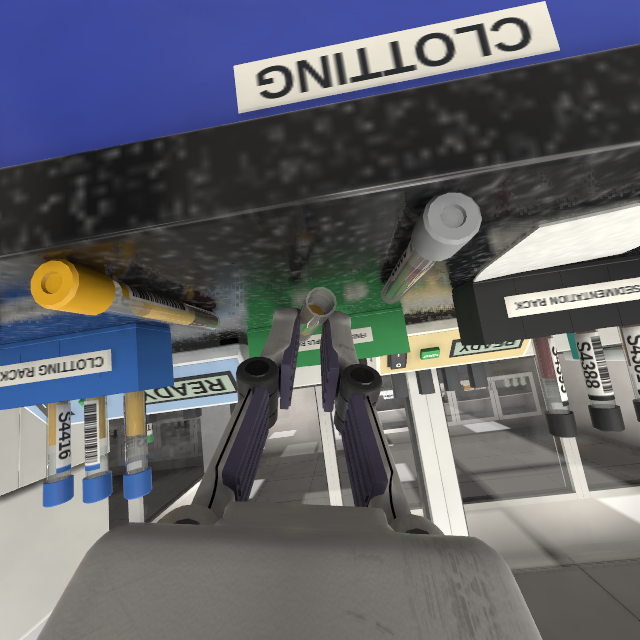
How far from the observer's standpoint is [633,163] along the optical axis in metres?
0.08

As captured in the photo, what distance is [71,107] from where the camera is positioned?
0.11 m

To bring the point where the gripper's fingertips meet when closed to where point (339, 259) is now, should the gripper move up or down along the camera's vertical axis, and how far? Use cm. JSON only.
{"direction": "up", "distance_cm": 3.9}

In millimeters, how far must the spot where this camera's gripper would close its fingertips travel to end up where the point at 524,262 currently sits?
136

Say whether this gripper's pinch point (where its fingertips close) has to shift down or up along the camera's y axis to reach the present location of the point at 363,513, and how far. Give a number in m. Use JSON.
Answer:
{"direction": "down", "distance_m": 0.026}

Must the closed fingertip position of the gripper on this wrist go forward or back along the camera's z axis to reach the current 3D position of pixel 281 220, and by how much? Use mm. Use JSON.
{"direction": "back", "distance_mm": 52}

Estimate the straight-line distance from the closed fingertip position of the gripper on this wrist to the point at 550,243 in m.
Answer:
0.13

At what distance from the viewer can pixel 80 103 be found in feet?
0.35

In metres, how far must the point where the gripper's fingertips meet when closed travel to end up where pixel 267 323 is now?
0.14

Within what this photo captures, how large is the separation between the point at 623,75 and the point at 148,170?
5.12 inches

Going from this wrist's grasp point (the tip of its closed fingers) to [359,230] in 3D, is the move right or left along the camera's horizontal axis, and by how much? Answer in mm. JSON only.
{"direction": "right", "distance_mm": 18}

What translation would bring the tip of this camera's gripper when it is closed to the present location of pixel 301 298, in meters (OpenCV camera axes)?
(-0.007, -0.027, 0.050)

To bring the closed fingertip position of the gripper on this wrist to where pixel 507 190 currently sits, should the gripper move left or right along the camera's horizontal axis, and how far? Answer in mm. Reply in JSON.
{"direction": "right", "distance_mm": 60}

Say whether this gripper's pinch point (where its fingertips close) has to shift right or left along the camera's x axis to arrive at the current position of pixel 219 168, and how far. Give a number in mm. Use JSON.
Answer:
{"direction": "left", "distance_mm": 24}

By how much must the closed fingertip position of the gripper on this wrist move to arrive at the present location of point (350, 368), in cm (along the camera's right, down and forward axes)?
(1.6, 0.5, -3.1)

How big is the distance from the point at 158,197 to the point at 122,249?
0.071 feet

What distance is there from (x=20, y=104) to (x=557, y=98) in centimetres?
18.4

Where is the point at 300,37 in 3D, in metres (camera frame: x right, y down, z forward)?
(-0.007, -0.103, 0.104)

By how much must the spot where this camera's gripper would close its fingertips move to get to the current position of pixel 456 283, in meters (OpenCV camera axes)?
(0.104, -0.039, 0.070)

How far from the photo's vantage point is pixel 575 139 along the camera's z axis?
7.3 cm
